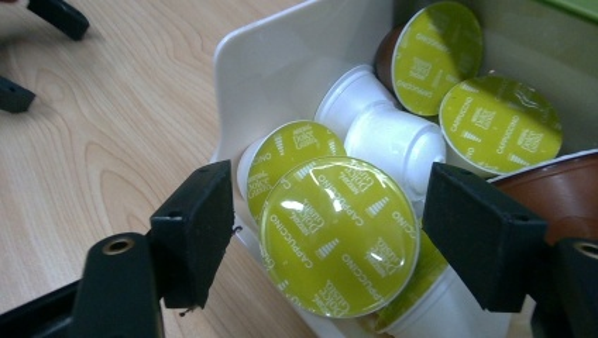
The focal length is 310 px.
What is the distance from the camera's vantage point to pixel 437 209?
89mm

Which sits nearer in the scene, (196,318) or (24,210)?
(196,318)

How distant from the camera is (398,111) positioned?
0.144 meters

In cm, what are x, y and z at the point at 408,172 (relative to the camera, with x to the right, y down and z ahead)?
(4.7, 0.2, 13.1)

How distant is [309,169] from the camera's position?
0.110 metres

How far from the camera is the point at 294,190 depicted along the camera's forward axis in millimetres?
108

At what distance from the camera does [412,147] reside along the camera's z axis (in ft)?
0.428

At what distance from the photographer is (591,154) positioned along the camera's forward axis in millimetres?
101

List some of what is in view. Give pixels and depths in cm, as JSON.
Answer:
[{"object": "yellow-green foil lid", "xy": [339, 235], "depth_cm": 10.2}]

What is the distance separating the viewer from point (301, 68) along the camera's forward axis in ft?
0.442

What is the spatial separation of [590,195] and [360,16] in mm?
111

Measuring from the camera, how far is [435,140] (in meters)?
0.134

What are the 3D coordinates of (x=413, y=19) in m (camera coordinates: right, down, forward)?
(0.052, -0.067, 0.136)

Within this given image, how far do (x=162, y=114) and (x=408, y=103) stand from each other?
0.173m

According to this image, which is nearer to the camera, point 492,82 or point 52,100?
point 492,82

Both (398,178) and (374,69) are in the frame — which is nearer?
(398,178)

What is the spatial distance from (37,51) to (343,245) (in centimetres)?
30.8

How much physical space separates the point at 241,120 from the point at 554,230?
122 mm
